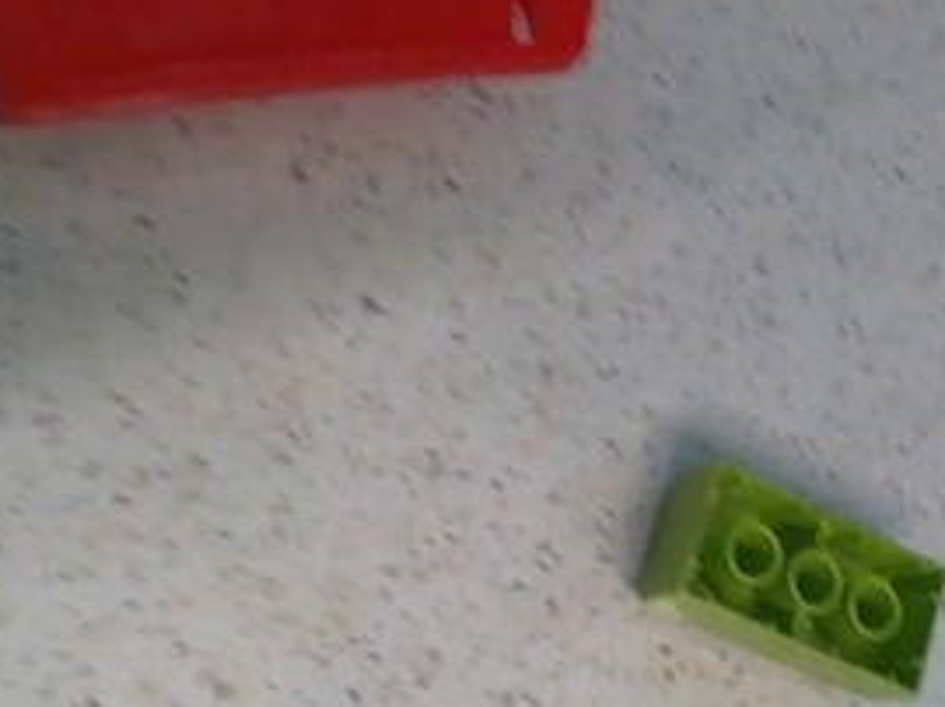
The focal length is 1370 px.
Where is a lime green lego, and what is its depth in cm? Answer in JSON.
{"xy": [754, 565], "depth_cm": 29.8}
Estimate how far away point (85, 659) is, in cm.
26.0
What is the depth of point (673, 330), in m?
0.321
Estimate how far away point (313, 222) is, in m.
0.292
